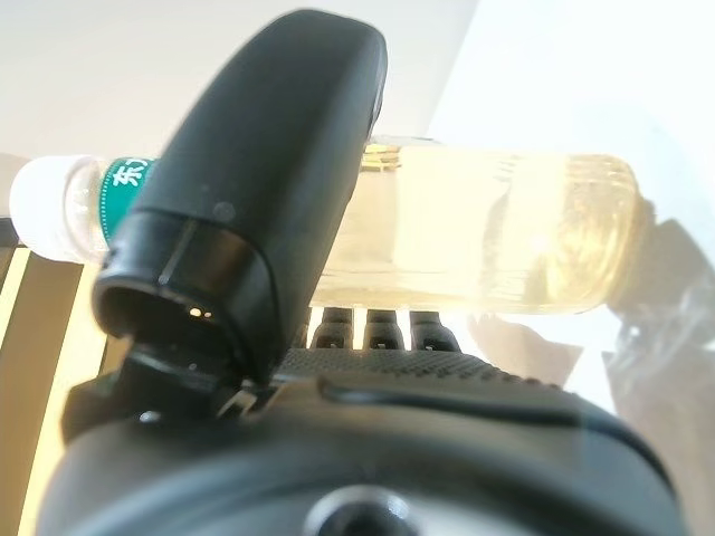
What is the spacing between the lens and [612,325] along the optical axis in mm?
110

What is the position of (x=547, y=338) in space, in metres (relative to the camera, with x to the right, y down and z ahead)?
(0.090, 0.030, 0.141)

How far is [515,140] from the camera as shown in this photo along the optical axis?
0.579ft

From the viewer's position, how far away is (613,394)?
0.11 meters

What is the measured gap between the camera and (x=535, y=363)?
147 millimetres

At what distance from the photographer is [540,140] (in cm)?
15.6

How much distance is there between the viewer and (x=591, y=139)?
0.405 feet

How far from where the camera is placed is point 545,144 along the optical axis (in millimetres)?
152

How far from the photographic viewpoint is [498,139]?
0.20 metres
